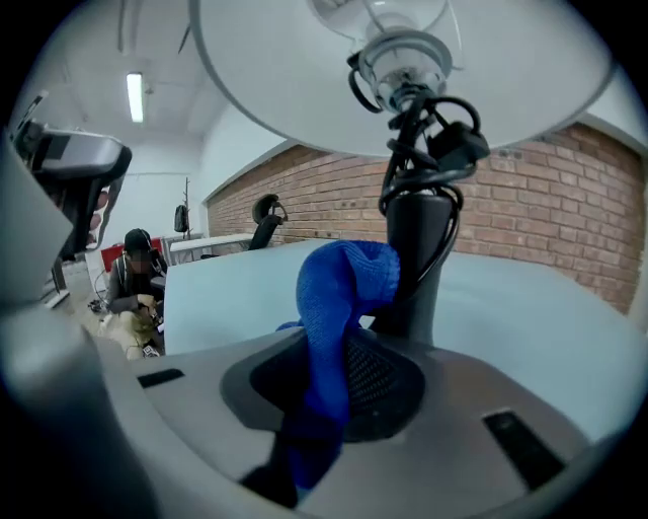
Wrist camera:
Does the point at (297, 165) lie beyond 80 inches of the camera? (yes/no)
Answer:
No
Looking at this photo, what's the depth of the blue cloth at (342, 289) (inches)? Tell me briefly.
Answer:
The blue cloth at (342, 289) has a depth from the camera of 3.8 inches.
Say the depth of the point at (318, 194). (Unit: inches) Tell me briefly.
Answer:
The point at (318, 194) has a depth from the camera of 38.5 inches.
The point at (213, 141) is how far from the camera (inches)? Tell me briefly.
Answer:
In this image, the depth of the point at (213, 141) is roughly 78.3 inches.
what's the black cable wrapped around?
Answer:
It's coiled around the upper part of the lamp's stem, under the shade.
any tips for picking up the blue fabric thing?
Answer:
Pinch it gently by a fold and lift it clear of the lamp stem so it doesn't snag or tip the lamp.
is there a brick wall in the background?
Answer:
Yes, a brick wall runs along the back.
